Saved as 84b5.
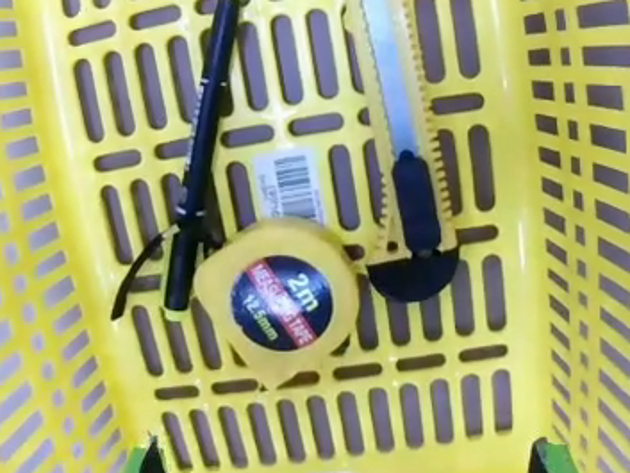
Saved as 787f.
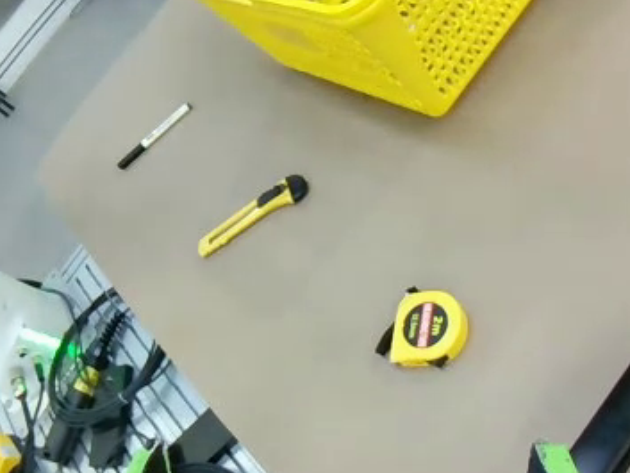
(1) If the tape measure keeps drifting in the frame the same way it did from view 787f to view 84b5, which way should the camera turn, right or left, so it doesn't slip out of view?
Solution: Left
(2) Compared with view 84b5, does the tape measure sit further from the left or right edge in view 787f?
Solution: Left
